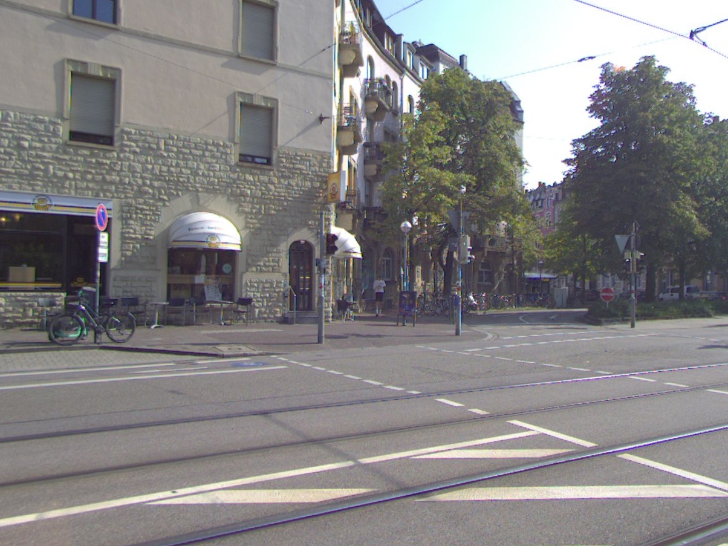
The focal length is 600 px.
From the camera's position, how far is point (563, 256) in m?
51.4

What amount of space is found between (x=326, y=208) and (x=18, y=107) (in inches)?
381

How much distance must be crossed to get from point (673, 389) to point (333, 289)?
1836 centimetres

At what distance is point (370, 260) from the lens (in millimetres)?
35455

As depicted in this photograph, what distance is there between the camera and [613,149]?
30500 mm

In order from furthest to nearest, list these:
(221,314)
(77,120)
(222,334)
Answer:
(221,314)
(77,120)
(222,334)

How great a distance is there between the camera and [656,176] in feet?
92.8

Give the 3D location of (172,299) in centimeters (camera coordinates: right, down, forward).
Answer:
(-585, 77, 1844)

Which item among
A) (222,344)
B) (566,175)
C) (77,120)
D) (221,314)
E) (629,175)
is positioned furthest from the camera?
(566,175)

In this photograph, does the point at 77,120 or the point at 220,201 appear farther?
the point at 220,201

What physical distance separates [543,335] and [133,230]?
12.5m

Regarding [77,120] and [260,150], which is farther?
[260,150]

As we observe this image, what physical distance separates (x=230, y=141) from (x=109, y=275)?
5564 millimetres

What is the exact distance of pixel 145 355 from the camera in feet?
41.9

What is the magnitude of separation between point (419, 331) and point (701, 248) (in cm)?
2881

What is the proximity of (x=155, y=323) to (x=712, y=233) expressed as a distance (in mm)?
29086

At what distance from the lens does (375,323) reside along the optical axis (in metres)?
20.3

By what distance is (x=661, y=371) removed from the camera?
1001 centimetres

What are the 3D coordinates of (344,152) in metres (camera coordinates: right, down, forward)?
(-0.93, -5.70, 29.24)

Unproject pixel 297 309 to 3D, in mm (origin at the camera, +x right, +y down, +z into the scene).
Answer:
(-2317, 1231, 20757)

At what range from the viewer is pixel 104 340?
13982mm

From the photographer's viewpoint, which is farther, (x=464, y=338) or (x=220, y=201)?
(x=220, y=201)

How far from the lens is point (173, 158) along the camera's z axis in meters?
18.7
